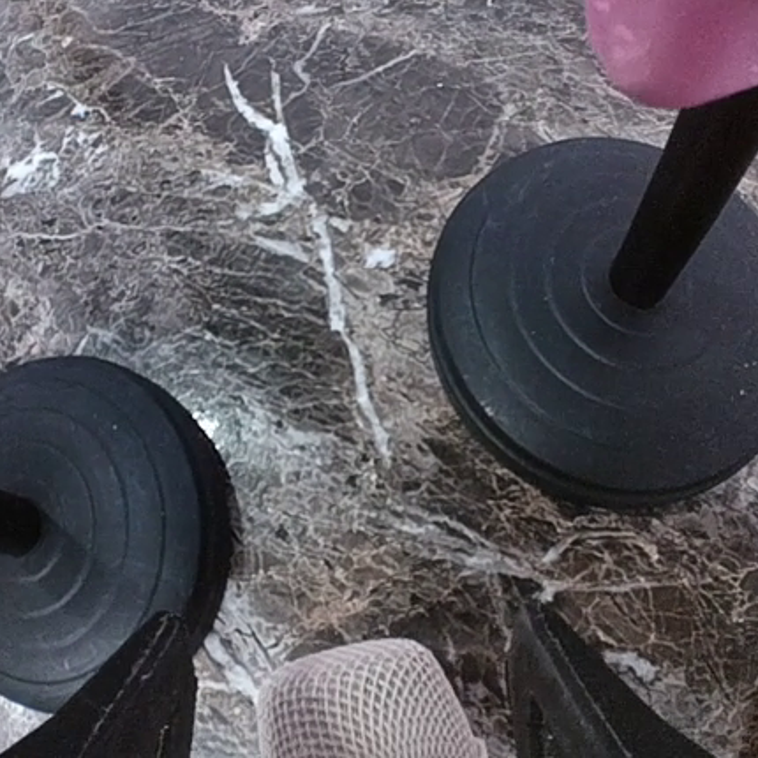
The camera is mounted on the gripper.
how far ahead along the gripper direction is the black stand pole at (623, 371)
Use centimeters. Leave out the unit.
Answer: 6
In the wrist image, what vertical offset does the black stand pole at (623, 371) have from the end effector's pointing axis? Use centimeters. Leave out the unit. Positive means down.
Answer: -2
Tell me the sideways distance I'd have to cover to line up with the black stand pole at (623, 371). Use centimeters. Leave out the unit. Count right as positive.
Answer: +7
